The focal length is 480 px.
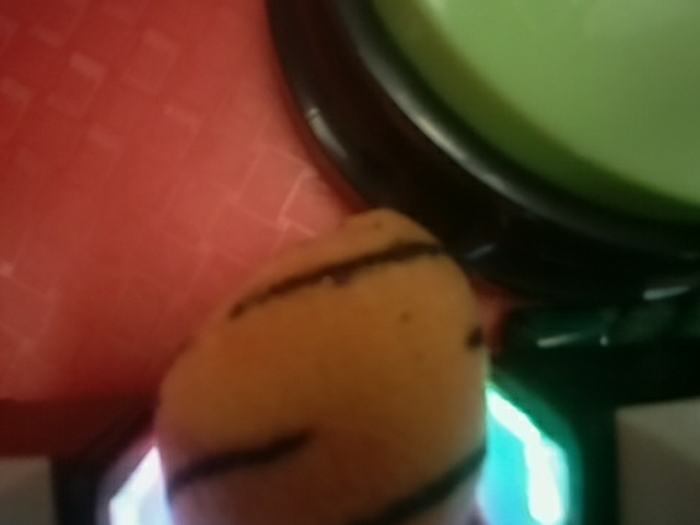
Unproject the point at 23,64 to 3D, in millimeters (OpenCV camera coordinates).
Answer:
(-49, -30, 67)

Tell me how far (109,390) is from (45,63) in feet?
0.162

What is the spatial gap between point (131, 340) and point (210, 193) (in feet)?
0.078

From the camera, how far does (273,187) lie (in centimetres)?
7.0

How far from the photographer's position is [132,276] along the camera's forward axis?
0.067 metres

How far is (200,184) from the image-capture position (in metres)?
0.068

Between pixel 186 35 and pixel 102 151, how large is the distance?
21mm

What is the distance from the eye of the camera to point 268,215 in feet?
0.227

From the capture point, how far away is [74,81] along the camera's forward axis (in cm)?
6.7

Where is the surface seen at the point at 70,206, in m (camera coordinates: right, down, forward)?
(-0.040, -0.008, 0.066)

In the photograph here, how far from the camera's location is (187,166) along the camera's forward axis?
68mm

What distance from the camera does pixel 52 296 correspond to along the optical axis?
65 millimetres

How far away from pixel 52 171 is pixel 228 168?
0.084 ft

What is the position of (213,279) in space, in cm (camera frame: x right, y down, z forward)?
(-1.9, 0.2, 6.8)

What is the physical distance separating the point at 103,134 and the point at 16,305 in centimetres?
2.8

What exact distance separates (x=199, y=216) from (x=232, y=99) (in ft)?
0.060

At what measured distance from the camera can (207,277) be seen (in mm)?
68

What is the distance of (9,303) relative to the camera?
6.5 cm
